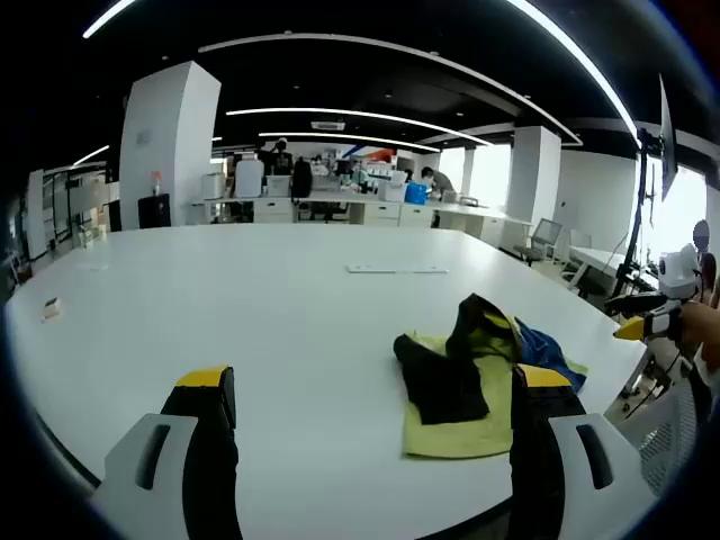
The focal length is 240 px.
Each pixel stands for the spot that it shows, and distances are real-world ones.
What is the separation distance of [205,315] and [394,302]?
381 mm

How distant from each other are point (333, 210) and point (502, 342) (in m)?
3.311

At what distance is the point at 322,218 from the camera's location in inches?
136.56

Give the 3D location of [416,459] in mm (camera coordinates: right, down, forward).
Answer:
(46, 191, 178)

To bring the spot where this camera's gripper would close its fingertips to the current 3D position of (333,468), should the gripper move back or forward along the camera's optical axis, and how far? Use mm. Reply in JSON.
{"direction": "forward", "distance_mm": 40}

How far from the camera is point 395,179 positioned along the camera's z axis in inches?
103.23

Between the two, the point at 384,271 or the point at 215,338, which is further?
the point at 384,271

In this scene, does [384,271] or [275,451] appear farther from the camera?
[384,271]

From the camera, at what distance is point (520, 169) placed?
3.664 m

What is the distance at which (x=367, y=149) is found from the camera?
589.4 cm

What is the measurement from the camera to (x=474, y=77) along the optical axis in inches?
89.21

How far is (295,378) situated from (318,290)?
25.5 centimetres

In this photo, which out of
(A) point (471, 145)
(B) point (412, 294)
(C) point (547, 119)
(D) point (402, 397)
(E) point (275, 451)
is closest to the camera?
(E) point (275, 451)

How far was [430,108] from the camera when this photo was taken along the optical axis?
406.0 cm

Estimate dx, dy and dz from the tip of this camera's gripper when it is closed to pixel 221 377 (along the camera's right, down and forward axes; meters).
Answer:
(-0.062, -0.003, -0.044)

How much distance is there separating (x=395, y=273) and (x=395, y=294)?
12.1 cm

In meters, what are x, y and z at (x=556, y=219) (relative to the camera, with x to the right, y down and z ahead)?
(3.968, -1.029, 3.871)

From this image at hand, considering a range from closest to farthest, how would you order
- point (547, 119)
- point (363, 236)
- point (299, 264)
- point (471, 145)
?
point (299, 264) < point (363, 236) < point (547, 119) < point (471, 145)

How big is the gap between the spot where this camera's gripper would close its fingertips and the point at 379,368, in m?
0.203

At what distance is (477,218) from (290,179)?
2440 millimetres

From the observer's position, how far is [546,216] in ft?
11.882

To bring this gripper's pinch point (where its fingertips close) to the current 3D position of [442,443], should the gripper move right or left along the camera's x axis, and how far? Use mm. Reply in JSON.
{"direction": "right", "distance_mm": 79}

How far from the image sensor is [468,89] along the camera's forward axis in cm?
274.2

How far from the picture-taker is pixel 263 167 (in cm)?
224.0

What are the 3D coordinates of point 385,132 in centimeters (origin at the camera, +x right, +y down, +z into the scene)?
(41.2, -372.4, 577.6)

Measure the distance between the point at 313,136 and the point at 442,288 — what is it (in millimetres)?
6480

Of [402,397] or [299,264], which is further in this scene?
[299,264]
